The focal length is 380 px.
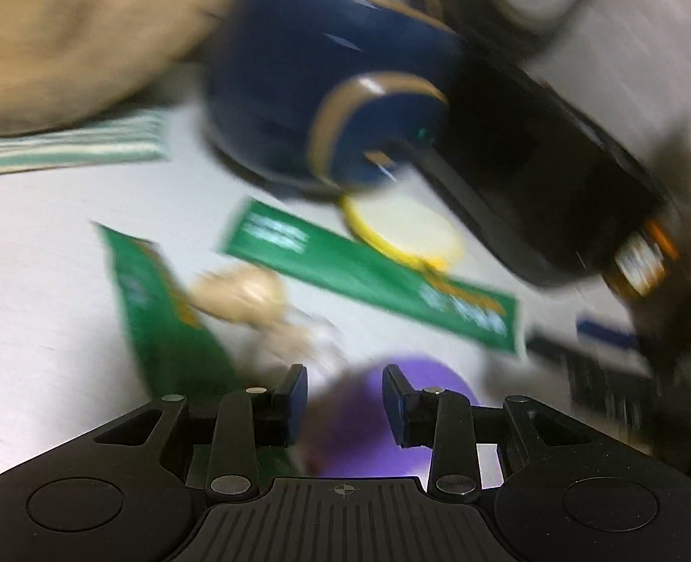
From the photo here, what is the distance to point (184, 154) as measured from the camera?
0.33 metres

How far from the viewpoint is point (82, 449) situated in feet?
0.20

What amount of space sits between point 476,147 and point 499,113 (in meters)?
0.04

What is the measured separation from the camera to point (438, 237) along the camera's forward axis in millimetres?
335

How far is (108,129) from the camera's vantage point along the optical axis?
0.30 meters

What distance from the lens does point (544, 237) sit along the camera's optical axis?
0.32 meters

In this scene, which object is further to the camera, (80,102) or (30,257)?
(80,102)

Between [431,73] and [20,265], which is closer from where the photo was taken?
[20,265]

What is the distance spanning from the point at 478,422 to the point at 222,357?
148 millimetres

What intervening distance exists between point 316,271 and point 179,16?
0.27 metres

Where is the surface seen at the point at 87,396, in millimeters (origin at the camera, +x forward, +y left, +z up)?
(166, 139, -62)

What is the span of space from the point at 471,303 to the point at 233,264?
185 mm

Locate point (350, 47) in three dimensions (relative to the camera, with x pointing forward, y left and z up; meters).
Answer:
(0.217, -0.004, 0.151)

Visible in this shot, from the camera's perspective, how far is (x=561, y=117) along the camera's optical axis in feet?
0.91

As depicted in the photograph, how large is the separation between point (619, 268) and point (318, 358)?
478mm

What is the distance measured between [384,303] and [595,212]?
0.21 meters

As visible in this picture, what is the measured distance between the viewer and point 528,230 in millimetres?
332

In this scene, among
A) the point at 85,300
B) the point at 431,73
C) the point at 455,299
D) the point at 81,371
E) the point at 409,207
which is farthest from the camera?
the point at 409,207

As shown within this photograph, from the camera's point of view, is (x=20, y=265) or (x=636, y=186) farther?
(x=636, y=186)

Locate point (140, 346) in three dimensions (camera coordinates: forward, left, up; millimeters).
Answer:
(184, 111, -35)

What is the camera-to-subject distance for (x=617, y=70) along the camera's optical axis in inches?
17.17

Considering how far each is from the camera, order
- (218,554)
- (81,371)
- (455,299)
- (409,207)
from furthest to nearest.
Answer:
(409,207)
(455,299)
(81,371)
(218,554)

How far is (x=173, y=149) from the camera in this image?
1.083 ft
